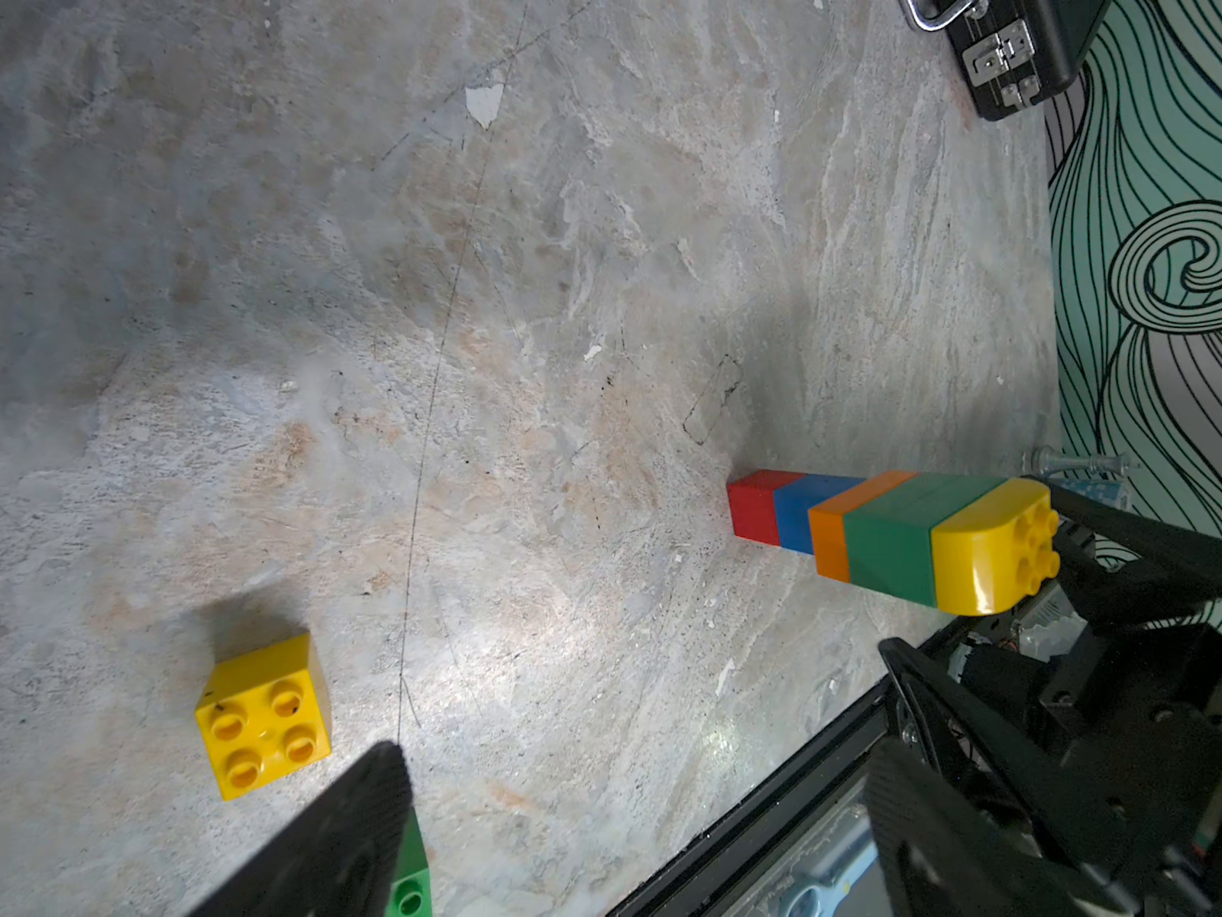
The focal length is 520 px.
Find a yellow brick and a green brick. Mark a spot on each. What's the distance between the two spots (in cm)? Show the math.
Yellow brick: pixel (266, 695), depth ≈ 17.2 cm
Green brick: pixel (887, 529), depth ≈ 21.3 cm
Offset across the image ≈ 23.2 cm
Depth offset = 21.3 − 17.2 = 4.1 cm
Total distance = √(offset across the image² + depth offset²) = √(23.2² + 4.1²) = 23.6 cm
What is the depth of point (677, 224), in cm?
28.9
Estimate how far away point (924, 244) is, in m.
0.41
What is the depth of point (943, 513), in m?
0.20
